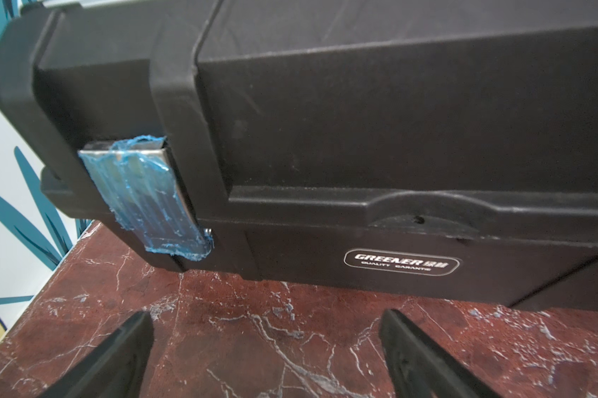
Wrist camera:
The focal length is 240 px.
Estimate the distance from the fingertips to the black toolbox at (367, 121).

0.080 m.

